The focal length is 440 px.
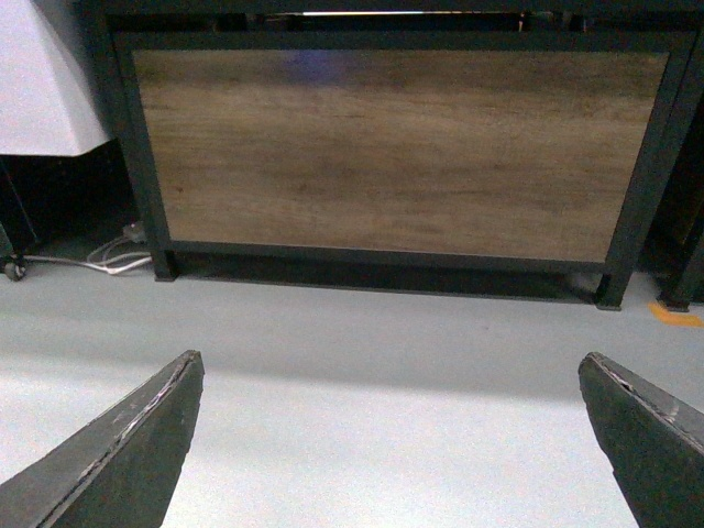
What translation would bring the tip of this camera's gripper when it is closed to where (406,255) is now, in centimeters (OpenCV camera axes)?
(11.5, -5.3, 89.0)

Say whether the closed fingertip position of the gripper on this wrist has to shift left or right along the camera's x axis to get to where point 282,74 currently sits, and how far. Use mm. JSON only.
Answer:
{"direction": "left", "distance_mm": 139}

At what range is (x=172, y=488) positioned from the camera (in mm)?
88

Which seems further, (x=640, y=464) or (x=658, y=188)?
(x=658, y=188)

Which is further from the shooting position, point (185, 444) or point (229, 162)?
point (229, 162)

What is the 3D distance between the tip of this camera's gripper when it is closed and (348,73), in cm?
80.1

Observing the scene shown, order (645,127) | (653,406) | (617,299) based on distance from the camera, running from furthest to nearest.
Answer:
1. (617,299)
2. (645,127)
3. (653,406)

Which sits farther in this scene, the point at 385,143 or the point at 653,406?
the point at 385,143

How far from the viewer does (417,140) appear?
33.57 inches

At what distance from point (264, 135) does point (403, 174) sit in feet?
0.953

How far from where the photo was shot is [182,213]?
100.5 cm

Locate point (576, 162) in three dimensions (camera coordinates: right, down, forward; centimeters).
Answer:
(43.5, -20.7, 84.1)

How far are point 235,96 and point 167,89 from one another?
0.139 m

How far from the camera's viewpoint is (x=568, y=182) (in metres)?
0.862

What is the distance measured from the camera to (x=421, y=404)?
76.4 cm

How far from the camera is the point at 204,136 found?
89.8 centimetres

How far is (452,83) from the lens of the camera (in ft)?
2.603

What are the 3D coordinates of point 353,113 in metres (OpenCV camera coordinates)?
(0.003, -0.299, 0.840)

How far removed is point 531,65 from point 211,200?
69.5cm

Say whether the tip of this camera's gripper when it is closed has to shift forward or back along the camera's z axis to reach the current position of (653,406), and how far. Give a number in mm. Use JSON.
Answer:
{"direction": "back", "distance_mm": 22}

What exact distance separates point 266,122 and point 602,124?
2.087 feet

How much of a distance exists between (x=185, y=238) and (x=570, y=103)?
2.829ft

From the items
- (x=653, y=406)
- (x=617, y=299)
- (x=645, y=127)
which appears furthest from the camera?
(x=617, y=299)

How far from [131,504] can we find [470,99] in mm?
851

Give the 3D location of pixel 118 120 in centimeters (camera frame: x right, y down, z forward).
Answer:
(-48.9, -31.2, 90.9)

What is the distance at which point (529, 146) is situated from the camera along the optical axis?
2.742ft

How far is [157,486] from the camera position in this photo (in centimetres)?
8.1
